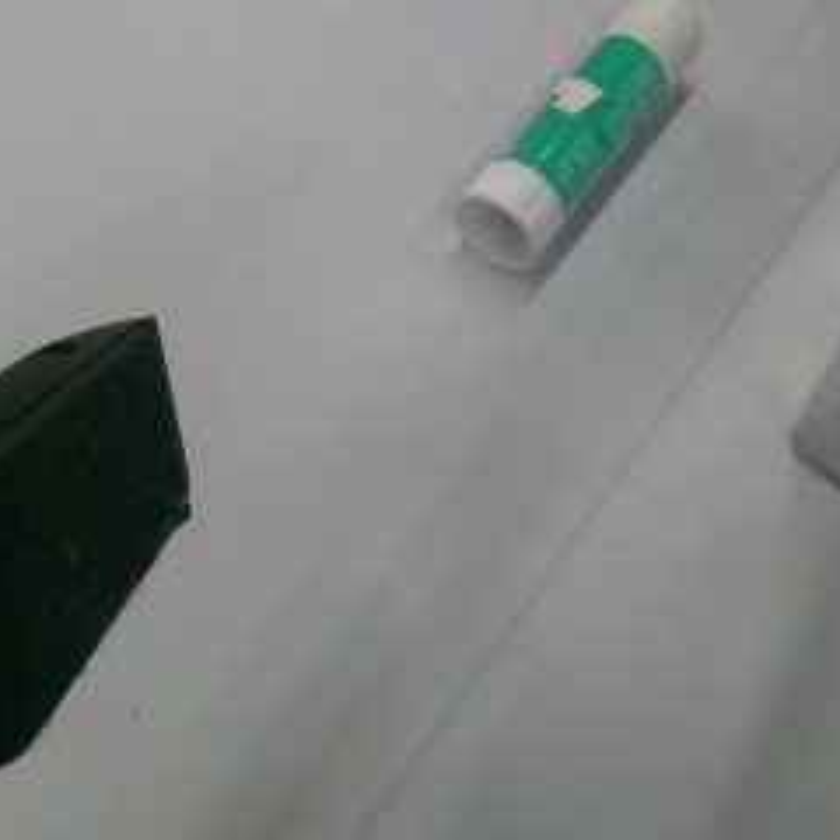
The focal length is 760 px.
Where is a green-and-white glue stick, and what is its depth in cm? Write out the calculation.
Position in the image: (526, 190)
Endpoints: (549, 100), (618, 153)
Apparent size = sqrt((618 - 549)^2 + (153 - 100)^2) = 87 px
Physical size ≈ 2.3 cm
Distance = focal length * physical size / apparent size = 760 * 2.3 / 87 = 20.1 cm
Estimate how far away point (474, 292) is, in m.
0.202
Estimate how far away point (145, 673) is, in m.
0.156
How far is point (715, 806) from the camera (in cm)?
15.6
